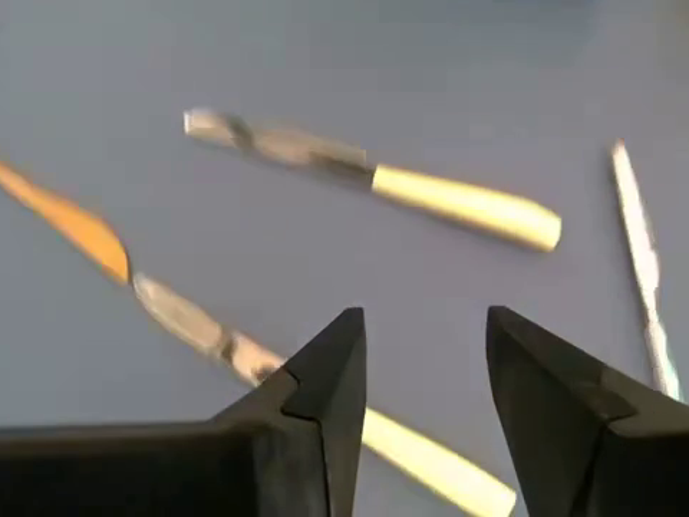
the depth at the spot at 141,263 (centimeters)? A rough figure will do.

25

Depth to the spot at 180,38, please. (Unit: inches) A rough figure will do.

11

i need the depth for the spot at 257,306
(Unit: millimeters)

246

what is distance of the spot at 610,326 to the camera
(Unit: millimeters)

258

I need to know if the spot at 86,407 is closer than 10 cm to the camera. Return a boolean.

False

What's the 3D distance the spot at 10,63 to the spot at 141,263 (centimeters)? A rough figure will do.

13

